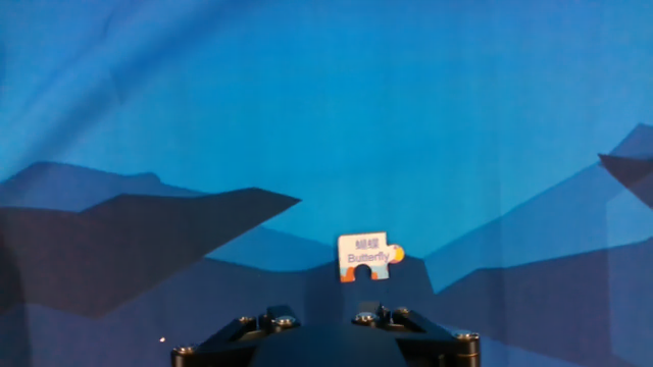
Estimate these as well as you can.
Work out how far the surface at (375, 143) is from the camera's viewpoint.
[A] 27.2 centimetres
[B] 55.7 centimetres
[A]

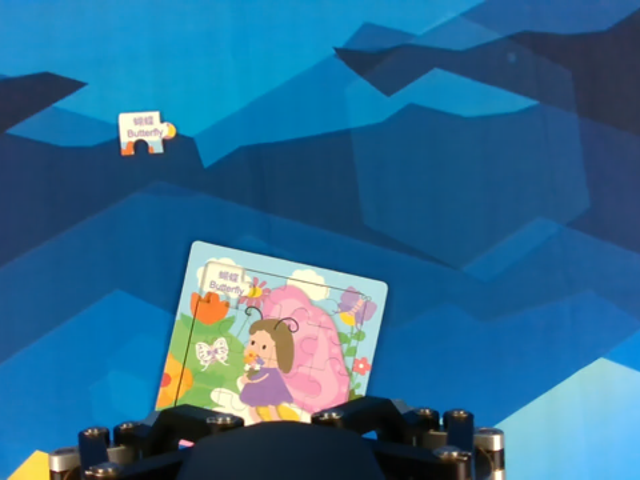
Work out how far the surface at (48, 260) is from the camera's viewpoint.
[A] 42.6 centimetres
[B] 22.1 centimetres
[A]

